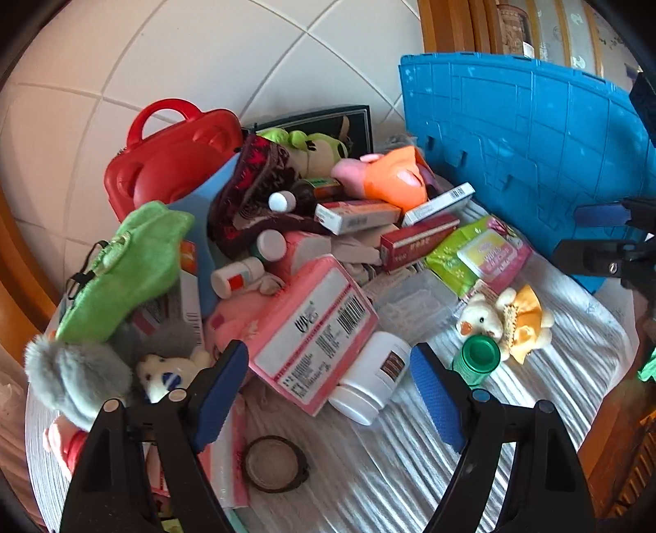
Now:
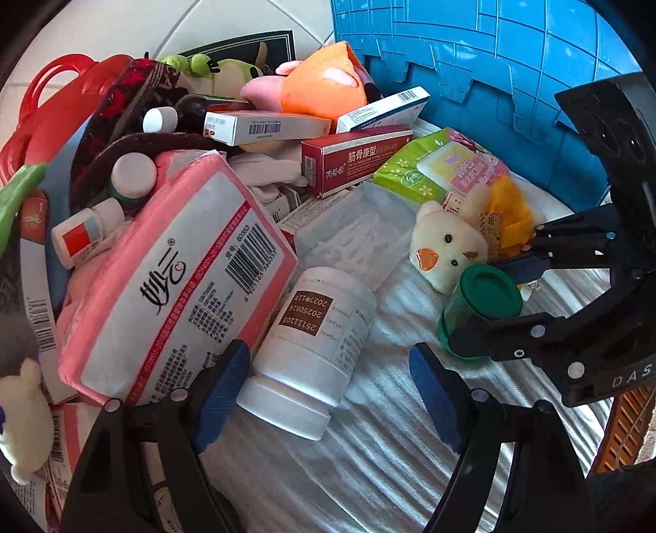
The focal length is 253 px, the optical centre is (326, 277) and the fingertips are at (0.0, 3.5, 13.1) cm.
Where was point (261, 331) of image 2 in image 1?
[353, 356]
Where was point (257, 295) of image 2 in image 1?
[353, 335]
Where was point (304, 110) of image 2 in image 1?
[381, 197]
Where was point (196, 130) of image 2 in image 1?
[308, 214]
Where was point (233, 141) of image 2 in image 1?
[338, 232]
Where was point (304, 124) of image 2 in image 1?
[382, 215]
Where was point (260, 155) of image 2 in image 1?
[352, 238]
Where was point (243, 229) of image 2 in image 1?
[347, 298]
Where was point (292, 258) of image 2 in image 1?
[375, 317]
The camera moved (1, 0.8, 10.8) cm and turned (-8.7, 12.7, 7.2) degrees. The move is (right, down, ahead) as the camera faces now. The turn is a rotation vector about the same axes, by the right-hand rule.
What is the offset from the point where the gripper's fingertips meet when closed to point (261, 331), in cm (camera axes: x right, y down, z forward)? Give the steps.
Match in image 1: (353, 356)
Lens distortion: too large to triangulate
Depth by eye: about 13.2 cm
Right of the camera: about -3.5 cm
Down from the camera: about 3.0 cm
From the fingertips = (right, down, depth) - fingertips = (-3.5, 3.0, 13.2) - (0.0, 3.5, 13.1) = (-3.5, -0.5, 0.1) cm
Would closing now pinch that exact spot? maybe
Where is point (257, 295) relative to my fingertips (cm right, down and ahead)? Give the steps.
Match in image 1: (353, 335)
Lens distortion: too large to triangulate
Depth by eye: about 12.6 cm
Right of the camera = (x - centre x) * depth / focal length = (257 - 326) * 12.6 / 253 = -3.4 cm
Down from the camera = (y - centre y) * depth / focal length = (295 - 277) * 12.6 / 253 = 0.9 cm
From the fingertips = (right, down, depth) - fingertips = (-3.4, 0.9, 12.6) - (0.0, 3.5, 13.1) = (-3.4, -2.6, -0.5) cm
Would closing now pinch that exact spot? no
